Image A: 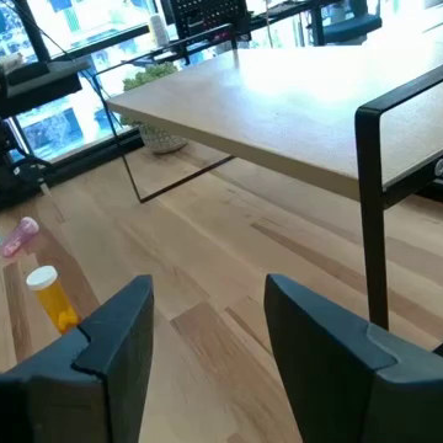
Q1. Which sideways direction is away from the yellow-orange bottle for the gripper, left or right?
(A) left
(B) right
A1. B

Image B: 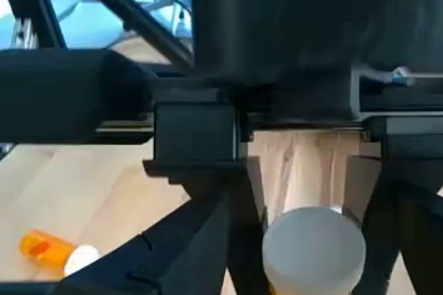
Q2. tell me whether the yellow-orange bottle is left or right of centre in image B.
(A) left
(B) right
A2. B

